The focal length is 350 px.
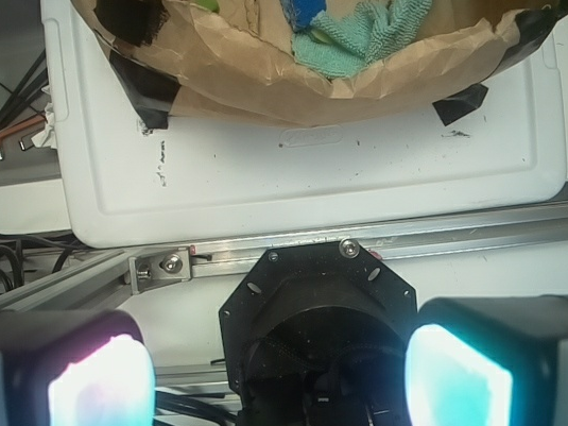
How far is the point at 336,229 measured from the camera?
11.23 inches

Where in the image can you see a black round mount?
[315, 310]

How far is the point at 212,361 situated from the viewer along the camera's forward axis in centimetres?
30.7

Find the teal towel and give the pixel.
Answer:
(368, 26)

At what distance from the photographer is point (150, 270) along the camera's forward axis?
27.6 centimetres

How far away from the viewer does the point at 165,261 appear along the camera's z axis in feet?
0.92

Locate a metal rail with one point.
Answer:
(453, 231)

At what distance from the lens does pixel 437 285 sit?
0.30m

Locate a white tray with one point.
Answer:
[315,177]

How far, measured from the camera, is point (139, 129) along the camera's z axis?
0.28 m
